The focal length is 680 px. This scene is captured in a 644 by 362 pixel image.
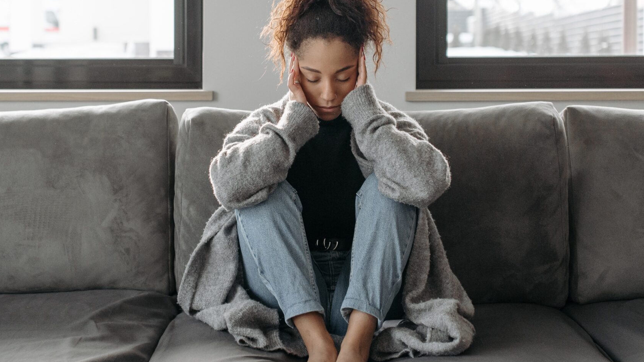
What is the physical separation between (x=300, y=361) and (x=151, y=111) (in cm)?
71

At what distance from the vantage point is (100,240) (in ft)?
4.99

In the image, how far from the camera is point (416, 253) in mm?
1306

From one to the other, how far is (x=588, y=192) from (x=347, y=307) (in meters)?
0.66

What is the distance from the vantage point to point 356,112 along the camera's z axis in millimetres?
1349

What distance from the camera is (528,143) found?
1515 mm

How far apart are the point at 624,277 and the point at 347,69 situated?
747 mm

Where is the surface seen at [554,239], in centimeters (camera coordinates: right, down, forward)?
(51, 13, 150)

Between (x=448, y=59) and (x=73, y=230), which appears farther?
(x=448, y=59)

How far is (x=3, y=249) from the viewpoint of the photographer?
1.52m

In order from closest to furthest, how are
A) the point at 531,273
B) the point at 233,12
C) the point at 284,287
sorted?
the point at 284,287
the point at 531,273
the point at 233,12

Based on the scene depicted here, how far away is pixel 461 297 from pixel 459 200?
26 cm

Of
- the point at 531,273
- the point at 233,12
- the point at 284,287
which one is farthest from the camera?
the point at 233,12

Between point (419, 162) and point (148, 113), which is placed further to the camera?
point (148, 113)

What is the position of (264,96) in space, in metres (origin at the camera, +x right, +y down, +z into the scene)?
(-0.18, -0.26, 2.08)

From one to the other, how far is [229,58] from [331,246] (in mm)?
888

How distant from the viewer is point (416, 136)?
1.40 m

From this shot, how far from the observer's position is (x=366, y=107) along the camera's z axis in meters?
1.35

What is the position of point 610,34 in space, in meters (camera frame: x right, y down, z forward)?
(0.95, -0.49, 2.24)

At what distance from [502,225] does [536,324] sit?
24 cm

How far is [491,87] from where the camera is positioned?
2.20 meters

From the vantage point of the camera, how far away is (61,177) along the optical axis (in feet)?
5.04

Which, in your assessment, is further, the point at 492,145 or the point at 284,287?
the point at 492,145
